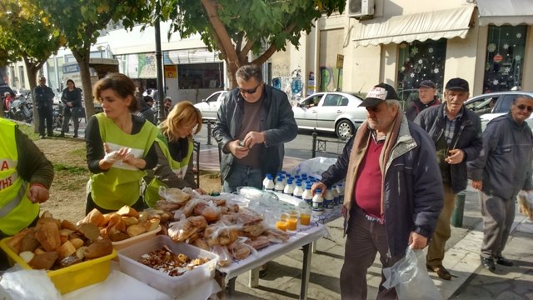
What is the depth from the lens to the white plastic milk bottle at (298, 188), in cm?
352.5
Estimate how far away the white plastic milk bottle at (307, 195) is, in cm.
343.6
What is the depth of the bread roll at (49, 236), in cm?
201.4
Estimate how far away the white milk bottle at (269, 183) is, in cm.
365.2
